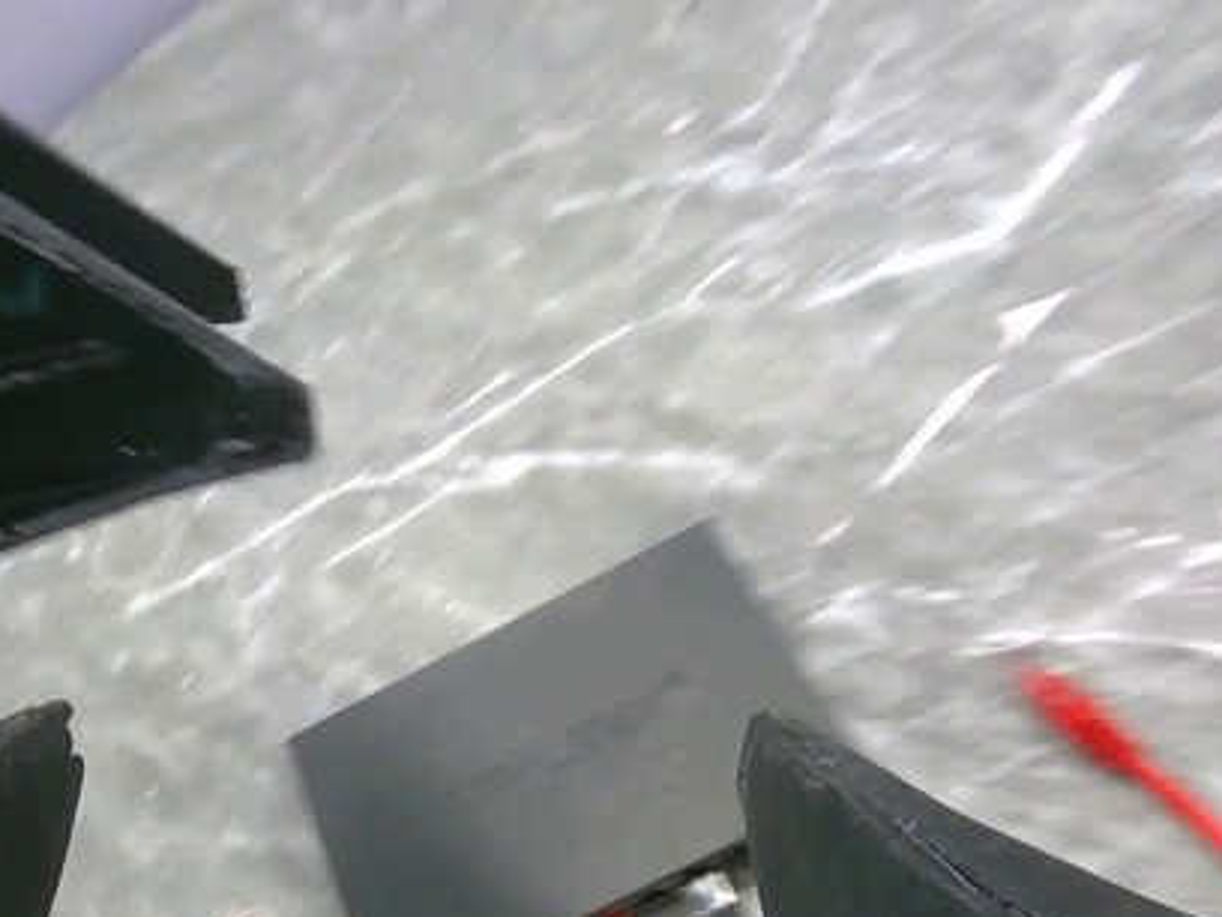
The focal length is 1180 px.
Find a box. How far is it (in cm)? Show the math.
Position in the image: (558, 735)
Opposite edges: (337, 891), (789, 650)
Apparent size = √((789 − 337)² + (891 − 650)²) = 512 px
Physical size ≈ 15.7 cm
Depth = focal length × physical size ÷ apparent size = 1180 × 15.7 ÷ 512 = 36.2 cm
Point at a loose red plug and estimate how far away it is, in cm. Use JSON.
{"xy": [1067, 705], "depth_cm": 34.0}
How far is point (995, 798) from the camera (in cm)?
34.0
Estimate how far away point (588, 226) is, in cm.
49.7
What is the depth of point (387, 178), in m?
0.55
